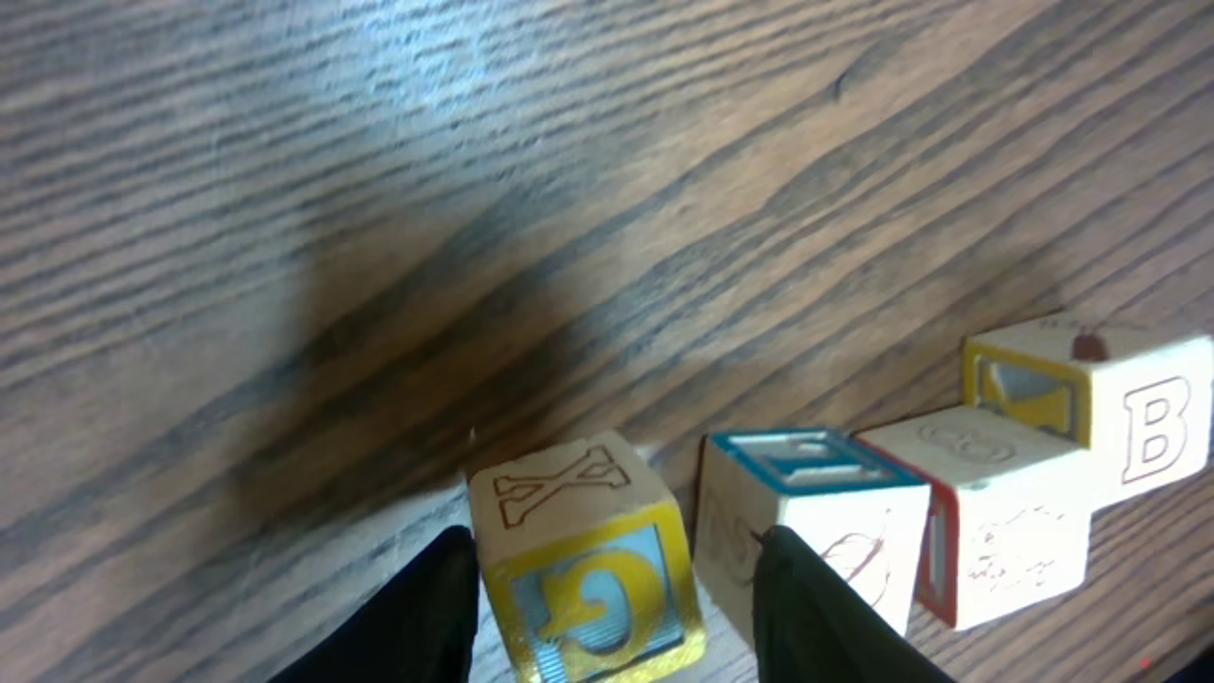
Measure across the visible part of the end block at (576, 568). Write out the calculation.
Physical size ~ 3.0 cm
Edge pixels: (486, 589), (687, 544)
Size in the image = sqrt((687 - 486)**2 + (589 - 544)**2) = 206 px
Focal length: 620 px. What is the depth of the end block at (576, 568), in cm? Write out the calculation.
Distance = focal length * physical size / size in the image = 620 * 3.0 / 206 = 9.0 cm
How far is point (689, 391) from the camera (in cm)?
12.0
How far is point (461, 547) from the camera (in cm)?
8.7
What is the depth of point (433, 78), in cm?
9.7
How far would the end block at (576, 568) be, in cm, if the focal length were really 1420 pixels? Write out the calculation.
Distance = focal length * physical size / size in the image = 1420 * 3.0 / 206 = 20.7 cm
